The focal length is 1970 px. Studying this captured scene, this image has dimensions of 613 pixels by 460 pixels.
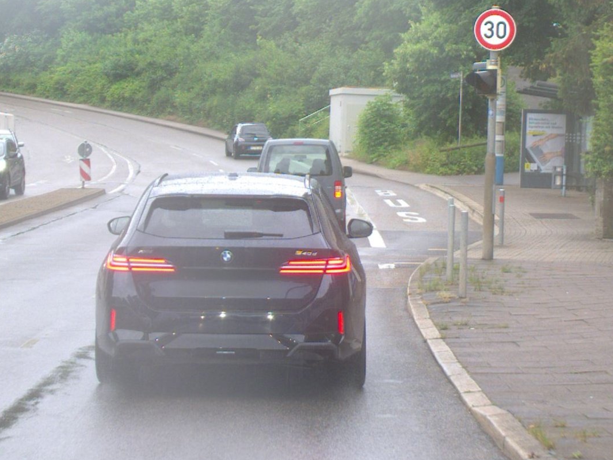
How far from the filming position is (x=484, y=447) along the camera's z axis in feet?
36.0

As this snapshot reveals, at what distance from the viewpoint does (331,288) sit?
1257cm

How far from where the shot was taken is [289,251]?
12.6m

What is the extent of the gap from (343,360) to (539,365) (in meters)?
2.71

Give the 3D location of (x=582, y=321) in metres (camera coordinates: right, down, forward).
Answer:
(2.54, 0.84, 18.19)

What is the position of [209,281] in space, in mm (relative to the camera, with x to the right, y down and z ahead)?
(-616, 323, 12514)

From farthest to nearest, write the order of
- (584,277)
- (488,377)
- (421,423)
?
(584,277), (488,377), (421,423)

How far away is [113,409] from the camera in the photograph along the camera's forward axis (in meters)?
12.2

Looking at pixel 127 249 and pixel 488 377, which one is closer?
pixel 127 249

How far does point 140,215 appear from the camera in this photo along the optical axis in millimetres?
12583

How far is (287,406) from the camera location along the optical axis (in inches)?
493

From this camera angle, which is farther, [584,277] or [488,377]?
[584,277]

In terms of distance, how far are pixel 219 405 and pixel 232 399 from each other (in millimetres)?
95

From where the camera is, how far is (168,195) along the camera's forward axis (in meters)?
12.6

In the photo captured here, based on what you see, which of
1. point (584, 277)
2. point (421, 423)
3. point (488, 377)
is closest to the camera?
point (421, 423)

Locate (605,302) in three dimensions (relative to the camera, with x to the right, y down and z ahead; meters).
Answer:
(3.03, 0.73, 20.10)

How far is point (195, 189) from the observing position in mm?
12651

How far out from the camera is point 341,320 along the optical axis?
12610mm

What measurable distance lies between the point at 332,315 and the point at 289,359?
0.39 m

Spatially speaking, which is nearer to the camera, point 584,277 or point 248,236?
point 248,236

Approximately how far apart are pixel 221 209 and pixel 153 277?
61cm

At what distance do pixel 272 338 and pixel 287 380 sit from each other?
28 cm

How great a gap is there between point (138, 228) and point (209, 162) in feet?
2.03
